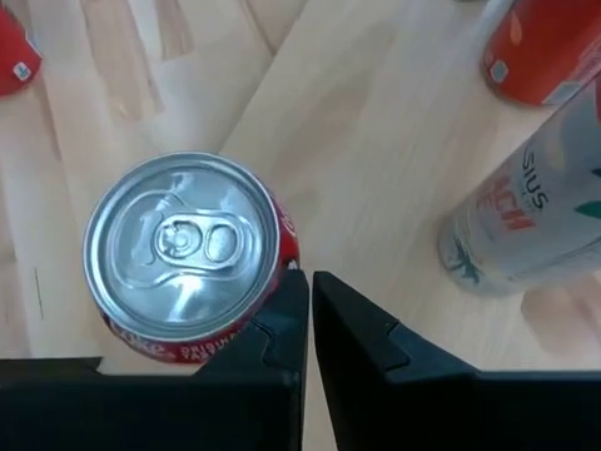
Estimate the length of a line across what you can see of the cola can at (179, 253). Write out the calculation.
Real size ≈ 5.7 cm
Edges: (111, 331), (250, 174)
Apparent size = √((250 − 111)² + (331 − 174)²) = 210 px
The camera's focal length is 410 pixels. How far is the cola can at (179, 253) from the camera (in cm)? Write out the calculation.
Distance = focal length × real size ÷ apparent size = 410 × 5.7 ÷ 210 = 11.1 cm
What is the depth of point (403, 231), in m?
0.239
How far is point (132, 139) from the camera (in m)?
0.317
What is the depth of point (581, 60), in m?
0.217
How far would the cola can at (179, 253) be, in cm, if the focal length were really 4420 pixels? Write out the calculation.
Distance = focal length × real size ÷ apparent size = 4420 × 5.7 ÷ 210 = 120.0 cm
